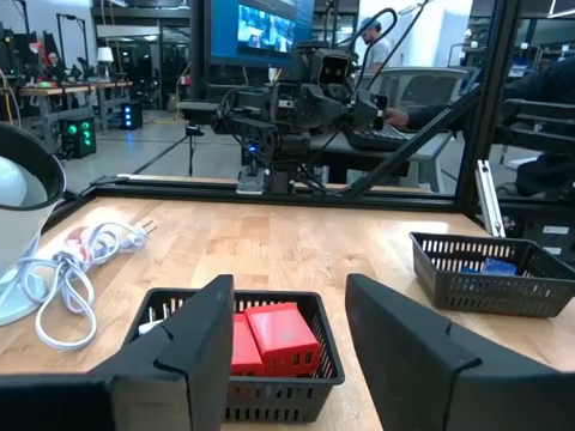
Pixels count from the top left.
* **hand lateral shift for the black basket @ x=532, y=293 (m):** right: 0.28
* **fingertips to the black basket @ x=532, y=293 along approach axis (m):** 0.26
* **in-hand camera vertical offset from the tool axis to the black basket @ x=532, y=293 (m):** down: 0.16
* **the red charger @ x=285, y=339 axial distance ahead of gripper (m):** 0.14
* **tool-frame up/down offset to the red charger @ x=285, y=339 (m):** down: 0.13
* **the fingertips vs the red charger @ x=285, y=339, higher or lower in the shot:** higher
